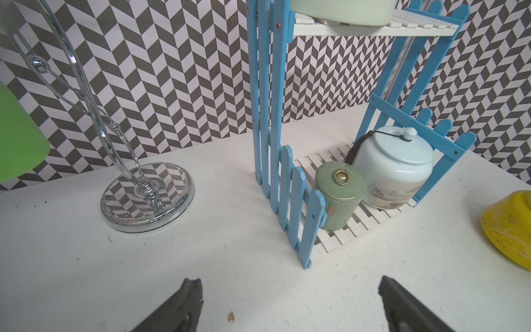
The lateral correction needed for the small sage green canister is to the right.
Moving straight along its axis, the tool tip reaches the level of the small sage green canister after 193 mm.
